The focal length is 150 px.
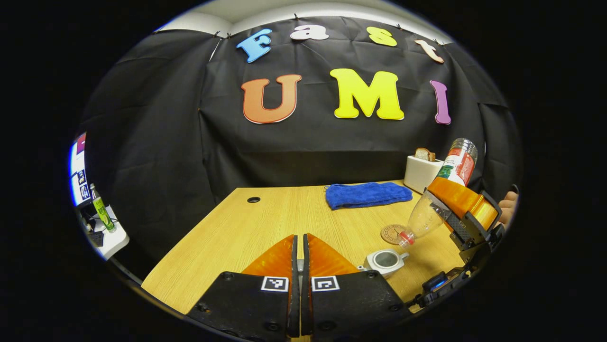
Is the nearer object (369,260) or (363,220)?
(369,260)

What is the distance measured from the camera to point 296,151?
2.187 feet

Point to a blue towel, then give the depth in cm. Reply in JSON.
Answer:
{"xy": [367, 195], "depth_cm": 50.1}

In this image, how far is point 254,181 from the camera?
2.405 feet

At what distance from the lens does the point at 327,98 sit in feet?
1.969

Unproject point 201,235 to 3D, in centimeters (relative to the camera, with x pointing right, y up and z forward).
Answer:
(-26.8, -18.4, 30.6)

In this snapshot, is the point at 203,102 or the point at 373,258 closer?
the point at 373,258

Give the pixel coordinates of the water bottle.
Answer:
(425,213)

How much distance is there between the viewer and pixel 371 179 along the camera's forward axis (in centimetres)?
67.3

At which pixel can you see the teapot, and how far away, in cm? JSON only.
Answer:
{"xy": [385, 261], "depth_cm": 18.8}

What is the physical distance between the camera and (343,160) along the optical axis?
0.657 metres

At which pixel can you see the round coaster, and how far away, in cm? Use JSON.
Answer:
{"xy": [392, 233], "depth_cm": 30.9}

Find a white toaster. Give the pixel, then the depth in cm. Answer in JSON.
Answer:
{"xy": [419, 173], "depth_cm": 49.8}

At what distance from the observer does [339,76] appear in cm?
54.9

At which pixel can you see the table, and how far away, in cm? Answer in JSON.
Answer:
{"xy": [246, 228], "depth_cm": 37.0}

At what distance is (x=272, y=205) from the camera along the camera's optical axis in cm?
51.8

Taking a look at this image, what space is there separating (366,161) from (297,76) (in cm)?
57.0

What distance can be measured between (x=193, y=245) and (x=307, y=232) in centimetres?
29.9

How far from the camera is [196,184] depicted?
64.3 cm

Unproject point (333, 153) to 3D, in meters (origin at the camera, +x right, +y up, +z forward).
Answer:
(0.135, 0.104, 0.651)

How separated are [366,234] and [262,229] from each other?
0.273 meters

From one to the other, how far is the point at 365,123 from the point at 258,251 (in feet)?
2.188
